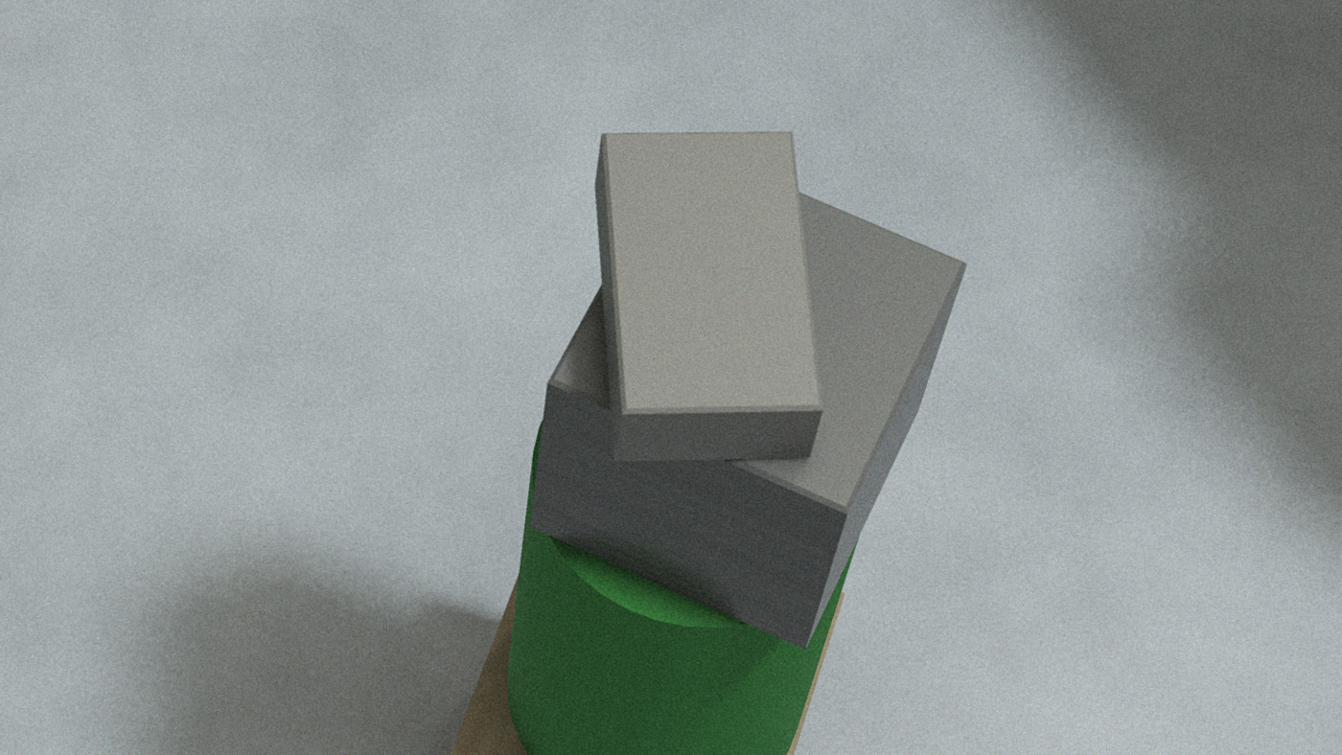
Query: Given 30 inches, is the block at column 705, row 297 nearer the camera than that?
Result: Yep
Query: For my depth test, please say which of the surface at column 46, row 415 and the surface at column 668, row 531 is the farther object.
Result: The surface at column 46, row 415
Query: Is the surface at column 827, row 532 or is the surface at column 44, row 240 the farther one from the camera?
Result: The surface at column 44, row 240
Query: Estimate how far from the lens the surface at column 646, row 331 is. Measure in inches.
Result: 14.9 inches
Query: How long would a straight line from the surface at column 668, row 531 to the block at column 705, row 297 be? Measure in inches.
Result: 1.6 inches
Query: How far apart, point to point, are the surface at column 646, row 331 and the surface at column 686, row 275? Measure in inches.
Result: 0.4 inches
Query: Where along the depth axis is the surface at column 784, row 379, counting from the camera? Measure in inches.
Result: 14.9 inches
